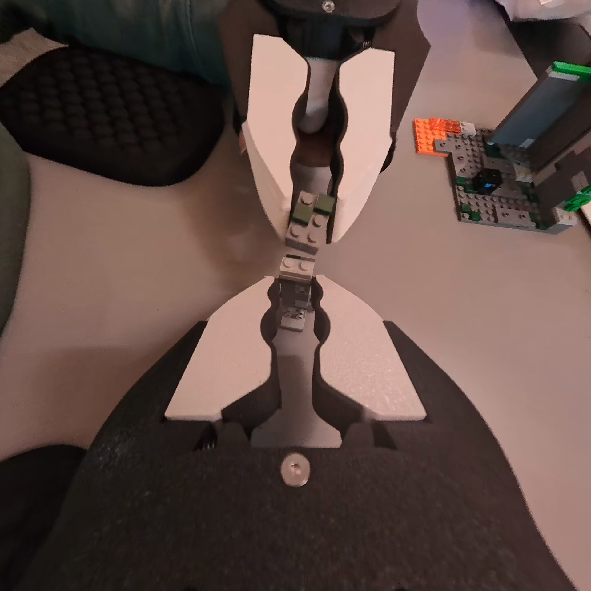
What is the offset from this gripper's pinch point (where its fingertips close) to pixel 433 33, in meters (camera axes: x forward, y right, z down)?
(0.196, 0.189, -0.351)

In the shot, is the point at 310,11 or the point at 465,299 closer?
the point at 310,11

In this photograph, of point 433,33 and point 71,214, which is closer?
point 71,214

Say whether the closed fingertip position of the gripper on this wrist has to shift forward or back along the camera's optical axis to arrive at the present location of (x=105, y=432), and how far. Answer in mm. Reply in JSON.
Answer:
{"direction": "back", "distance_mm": 85}

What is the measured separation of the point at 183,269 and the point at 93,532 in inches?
6.51

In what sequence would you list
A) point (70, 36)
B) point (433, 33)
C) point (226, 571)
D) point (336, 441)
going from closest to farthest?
point (226, 571) → point (336, 441) → point (70, 36) → point (433, 33)

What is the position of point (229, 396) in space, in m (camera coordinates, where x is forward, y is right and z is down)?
(0.067, -0.018, 0.027)

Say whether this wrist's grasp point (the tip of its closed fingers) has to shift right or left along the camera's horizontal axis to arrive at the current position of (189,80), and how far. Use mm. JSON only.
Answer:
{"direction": "left", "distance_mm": 101}

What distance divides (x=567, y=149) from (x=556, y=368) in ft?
0.63

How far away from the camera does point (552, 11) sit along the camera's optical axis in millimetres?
312

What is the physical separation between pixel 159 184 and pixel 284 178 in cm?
15.2

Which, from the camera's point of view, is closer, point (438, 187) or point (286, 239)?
point (286, 239)

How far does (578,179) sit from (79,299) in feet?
1.31

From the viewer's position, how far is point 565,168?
0.712 feet

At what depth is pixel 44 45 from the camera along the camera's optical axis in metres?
0.25

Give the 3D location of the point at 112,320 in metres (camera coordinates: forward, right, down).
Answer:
(0.170, -0.125, 0.017)

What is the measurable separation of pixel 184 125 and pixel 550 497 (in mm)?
378

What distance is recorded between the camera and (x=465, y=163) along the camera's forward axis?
0.25m

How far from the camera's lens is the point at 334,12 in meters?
0.11

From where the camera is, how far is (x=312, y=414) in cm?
16.0

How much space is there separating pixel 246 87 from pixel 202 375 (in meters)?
0.13

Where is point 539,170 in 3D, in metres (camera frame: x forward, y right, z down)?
(0.240, 0.237, -0.121)

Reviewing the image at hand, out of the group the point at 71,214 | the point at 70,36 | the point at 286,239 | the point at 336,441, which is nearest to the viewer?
the point at 286,239

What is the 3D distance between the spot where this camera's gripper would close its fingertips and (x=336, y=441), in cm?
10.4

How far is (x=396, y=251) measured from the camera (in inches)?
8.28

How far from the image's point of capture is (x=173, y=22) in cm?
20.4

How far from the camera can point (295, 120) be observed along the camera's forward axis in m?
0.12
